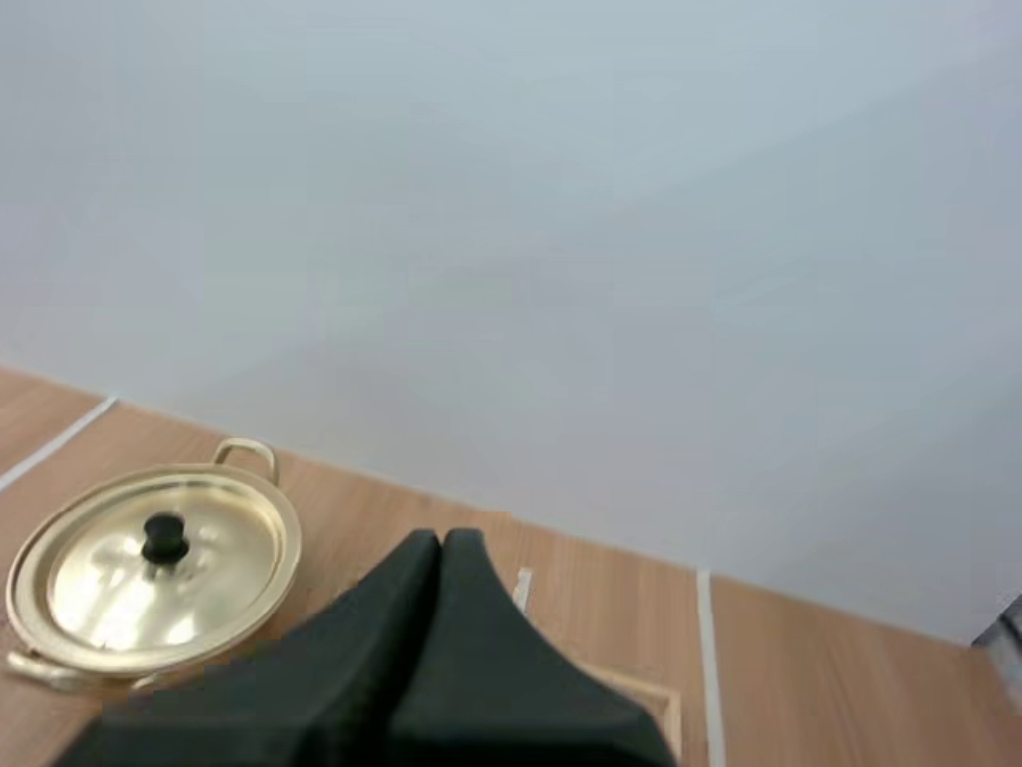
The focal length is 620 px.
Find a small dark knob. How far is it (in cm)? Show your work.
Position in the image: (165, 547)
Edges: (166, 513), (166, 564)
Apparent span = 564 - 513 = 51 px
Physical span ≈ 3.3 cm
Depth = focal length * physical span / apparent span = 620 * 3.3 / 51 = 40.1 cm
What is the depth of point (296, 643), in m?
0.070
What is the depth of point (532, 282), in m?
0.477
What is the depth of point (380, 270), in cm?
49.9
